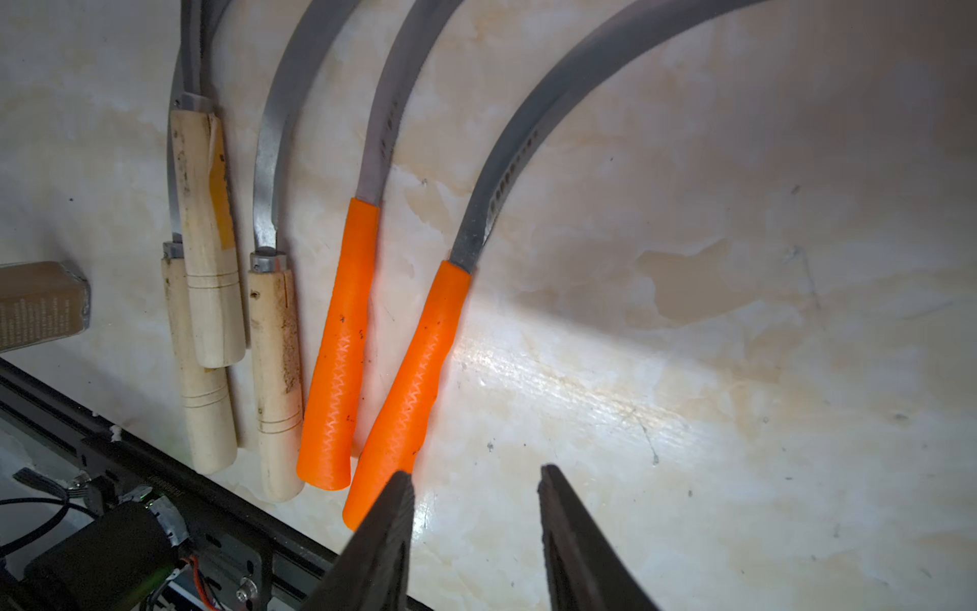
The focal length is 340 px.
Q1. Measure the sideways offset of the yellowish sticker at pixel (220, 212) from the jaws. I need it in centimeters. Write numbers in words.
A1. Left by fourteen centimetres

Q2. How far up or down in the gripper frame must the TCP shift to be aligned with the yellowish sticker at pixel (220, 212) in centimeters? Write numbers in words.
A2. Up by four centimetres

Q3. How far does the hand need to go straight ahead to be even with the yellowish sticker at pixel (220, 212) in centimeters? Write numbers in words.
A3. Twelve centimetres

